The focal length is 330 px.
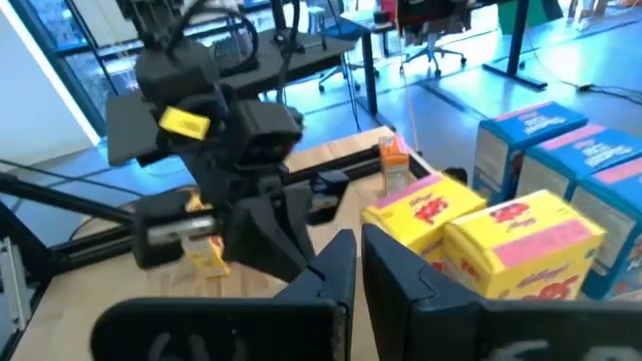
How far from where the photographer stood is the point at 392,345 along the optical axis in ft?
0.23

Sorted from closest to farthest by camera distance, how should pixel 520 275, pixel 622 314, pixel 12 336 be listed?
pixel 622 314 → pixel 520 275 → pixel 12 336

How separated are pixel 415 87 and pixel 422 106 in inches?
19.18

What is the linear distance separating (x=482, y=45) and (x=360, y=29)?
2.13m

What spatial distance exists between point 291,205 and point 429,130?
2.53 m

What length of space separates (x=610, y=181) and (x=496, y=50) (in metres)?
4.13

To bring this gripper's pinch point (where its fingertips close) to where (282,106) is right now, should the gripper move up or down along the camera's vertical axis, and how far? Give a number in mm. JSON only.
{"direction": "up", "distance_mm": 76}

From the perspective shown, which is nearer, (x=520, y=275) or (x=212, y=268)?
(x=520, y=275)

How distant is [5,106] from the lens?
287.6cm

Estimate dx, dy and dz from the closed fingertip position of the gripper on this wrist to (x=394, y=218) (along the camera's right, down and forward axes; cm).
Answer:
(3.3, 0.6, 9.9)

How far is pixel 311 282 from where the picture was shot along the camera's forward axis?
0.215 feet

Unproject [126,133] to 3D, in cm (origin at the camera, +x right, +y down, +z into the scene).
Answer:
(-61.3, -14.3, 99.4)

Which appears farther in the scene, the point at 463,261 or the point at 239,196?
the point at 239,196

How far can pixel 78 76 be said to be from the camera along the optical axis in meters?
3.15

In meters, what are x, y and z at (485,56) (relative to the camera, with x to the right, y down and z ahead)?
(1.754, -1.367, 3.572)

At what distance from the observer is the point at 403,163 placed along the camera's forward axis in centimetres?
53.6

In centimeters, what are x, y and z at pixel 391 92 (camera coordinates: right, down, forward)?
(67.2, -89.9, 333.8)

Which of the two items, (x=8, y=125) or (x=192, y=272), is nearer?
(x=192, y=272)

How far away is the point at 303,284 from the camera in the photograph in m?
0.07

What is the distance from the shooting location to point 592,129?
250 mm

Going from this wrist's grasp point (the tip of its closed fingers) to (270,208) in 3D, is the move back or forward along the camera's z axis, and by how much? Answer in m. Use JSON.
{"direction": "forward", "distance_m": 0.133}

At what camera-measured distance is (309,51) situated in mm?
1097

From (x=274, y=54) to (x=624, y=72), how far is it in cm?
333.4

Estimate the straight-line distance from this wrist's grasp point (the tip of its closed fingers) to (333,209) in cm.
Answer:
22.0

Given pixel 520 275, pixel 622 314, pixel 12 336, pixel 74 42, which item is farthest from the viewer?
pixel 74 42

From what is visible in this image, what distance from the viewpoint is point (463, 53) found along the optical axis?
12.376 feet
